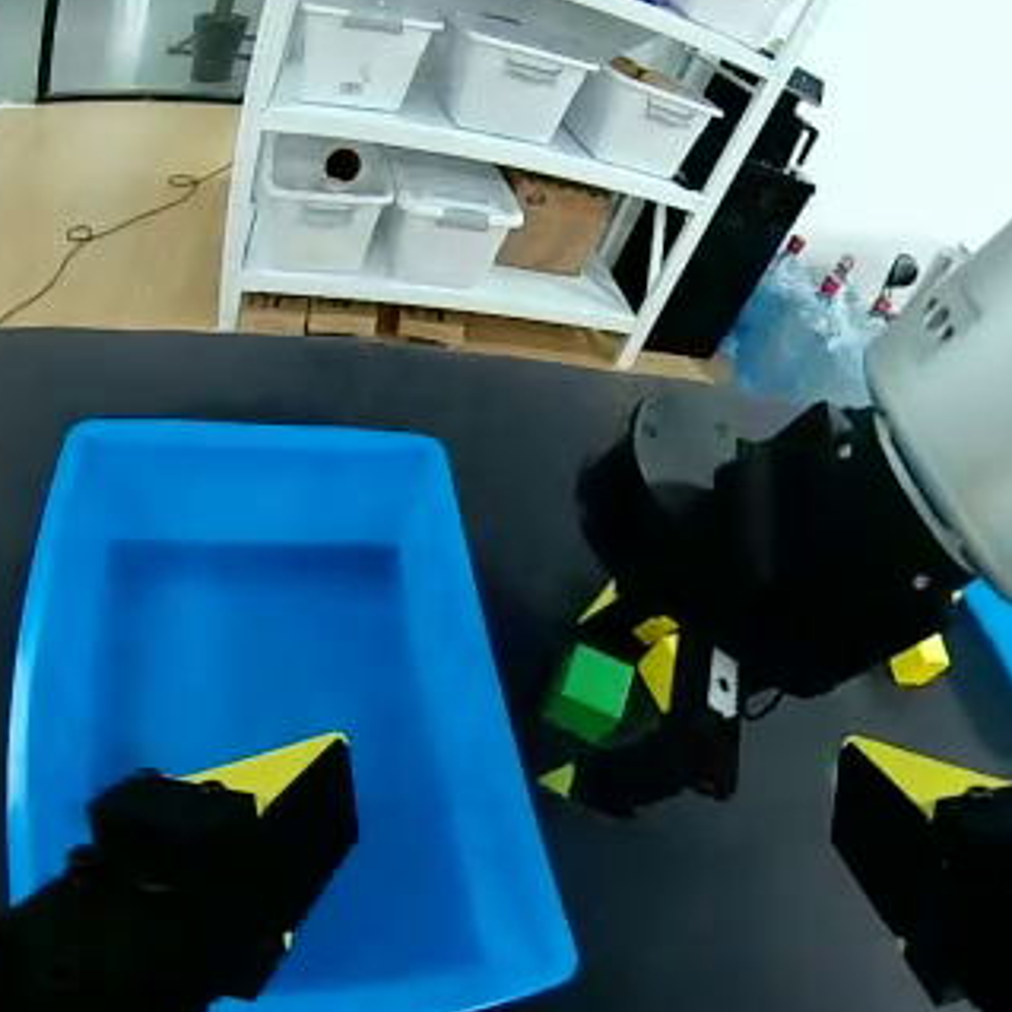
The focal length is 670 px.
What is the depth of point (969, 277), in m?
0.146
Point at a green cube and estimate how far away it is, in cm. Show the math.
Position in the image: (594, 686)
Edges: (571, 735), (609, 658)
Size in pixels = √((609 - 571)² + (735 - 658)²) = 86 px
Physical size ≈ 4.0 cm
Distance from the camera = focal length · physical size / size in pixels = 670 · 4.0 / 86 = 31.2 cm
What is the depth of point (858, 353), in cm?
175.0
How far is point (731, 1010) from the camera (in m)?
0.229
